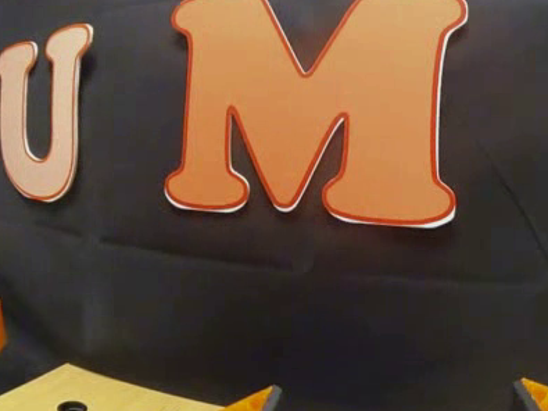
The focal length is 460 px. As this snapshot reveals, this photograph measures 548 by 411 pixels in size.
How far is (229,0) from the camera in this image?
485mm

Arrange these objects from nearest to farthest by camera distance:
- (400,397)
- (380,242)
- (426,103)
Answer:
(426,103)
(380,242)
(400,397)

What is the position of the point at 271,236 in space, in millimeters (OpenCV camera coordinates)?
(-4, 42, 536)

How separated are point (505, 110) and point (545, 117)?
47 mm

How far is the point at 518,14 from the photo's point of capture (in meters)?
0.39

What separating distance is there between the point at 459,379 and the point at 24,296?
0.77m

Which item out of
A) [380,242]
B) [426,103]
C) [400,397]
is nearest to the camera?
[426,103]

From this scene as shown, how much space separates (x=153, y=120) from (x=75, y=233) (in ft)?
0.82

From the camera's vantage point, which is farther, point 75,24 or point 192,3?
point 75,24

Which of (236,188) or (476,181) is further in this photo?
(236,188)

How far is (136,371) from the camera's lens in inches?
27.88

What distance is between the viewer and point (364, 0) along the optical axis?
435 millimetres

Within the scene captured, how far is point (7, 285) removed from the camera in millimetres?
751

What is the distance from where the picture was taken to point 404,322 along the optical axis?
1.706 ft

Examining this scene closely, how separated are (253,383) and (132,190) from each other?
14.29 inches

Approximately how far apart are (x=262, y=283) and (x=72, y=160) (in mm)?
346

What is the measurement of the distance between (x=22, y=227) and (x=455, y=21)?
29.17 inches

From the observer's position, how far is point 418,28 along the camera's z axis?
42.2 cm

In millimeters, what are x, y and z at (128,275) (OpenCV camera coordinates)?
(-221, 115, 635)

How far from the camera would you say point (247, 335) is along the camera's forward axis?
59.9 cm

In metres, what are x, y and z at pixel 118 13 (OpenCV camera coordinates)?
(-0.235, -0.298, 0.550)

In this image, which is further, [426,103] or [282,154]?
[282,154]

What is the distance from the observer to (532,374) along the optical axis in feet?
1.61
